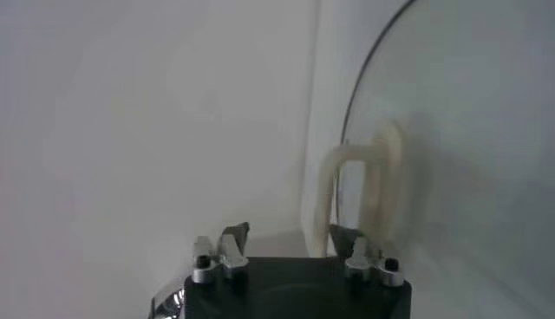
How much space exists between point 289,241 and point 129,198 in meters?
0.315

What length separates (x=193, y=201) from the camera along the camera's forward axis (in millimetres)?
529

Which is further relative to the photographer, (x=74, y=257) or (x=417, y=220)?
(x=74, y=257)

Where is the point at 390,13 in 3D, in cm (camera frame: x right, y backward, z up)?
(8.7, -22.1, 11.5)

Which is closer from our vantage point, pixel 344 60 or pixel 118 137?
pixel 344 60

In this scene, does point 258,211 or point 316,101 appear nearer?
point 316,101

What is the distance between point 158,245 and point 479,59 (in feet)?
1.881

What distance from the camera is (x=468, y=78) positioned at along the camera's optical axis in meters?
0.145

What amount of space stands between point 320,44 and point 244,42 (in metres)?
0.119

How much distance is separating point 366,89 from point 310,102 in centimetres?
21.7

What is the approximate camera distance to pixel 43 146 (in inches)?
18.17

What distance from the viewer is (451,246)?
15.8 centimetres

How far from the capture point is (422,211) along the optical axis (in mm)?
181

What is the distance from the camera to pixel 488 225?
13.4 cm

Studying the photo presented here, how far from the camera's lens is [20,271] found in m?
0.531

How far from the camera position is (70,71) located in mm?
430

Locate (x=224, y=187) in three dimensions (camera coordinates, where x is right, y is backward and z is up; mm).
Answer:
(-101, -526, -50)

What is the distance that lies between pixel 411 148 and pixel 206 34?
1.197 feet

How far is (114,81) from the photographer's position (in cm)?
44.3

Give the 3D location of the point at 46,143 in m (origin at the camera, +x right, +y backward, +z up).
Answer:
(-0.379, -0.460, 0.028)

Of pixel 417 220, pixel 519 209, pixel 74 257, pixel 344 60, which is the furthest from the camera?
pixel 74 257

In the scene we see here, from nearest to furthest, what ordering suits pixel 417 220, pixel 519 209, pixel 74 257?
1. pixel 519 209
2. pixel 417 220
3. pixel 74 257

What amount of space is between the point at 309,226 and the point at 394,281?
13.28 inches
